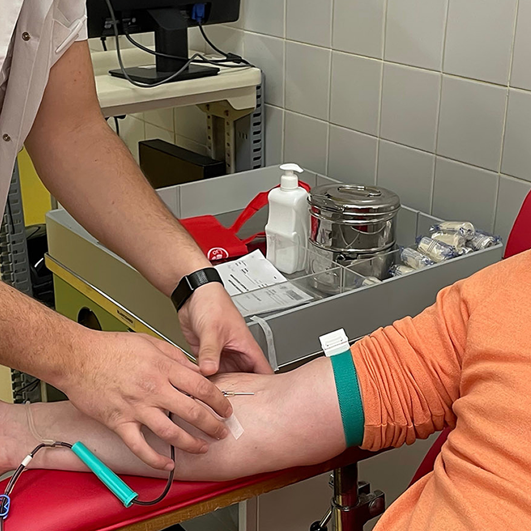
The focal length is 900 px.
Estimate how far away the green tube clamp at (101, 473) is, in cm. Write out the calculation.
Endpoints: (73, 443), (133, 502)
Physical span ~ 10.0 cm
Span in the image = sqrt((133 - 73)**2 + (502 - 443)**2) = 84 px
Depth = focal length * physical span / span in the image = 900 * 10.0 / 84 = 107.1 cm
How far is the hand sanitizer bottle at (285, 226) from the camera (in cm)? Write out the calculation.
Endpoints: (290, 163), (285, 273)
Physical span ~ 21.2 cm
Span in the image = sqrt((290 - 285)**2 + (273 - 163)**2) = 110 px
Depth = focal length * physical span / span in the image = 900 * 21.2 / 110 = 173.5 cm
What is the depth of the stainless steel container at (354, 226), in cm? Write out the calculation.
Endpoints: (361, 185), (361, 276)
Physical span ~ 17.8 cm
Span in the image = 276 - 185 = 91 px
Depth = focal length * physical span / span in the image = 900 * 17.8 / 91 = 176.0 cm
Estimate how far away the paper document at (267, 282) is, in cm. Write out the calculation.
Endpoints: (215, 266), (313, 299)
Physical span ~ 18.5 cm
Span in the image = sqrt((313 - 215)**2 + (299 - 266)**2) = 103 px
Depth = focal length * physical span / span in the image = 900 * 18.5 / 103 = 161.7 cm
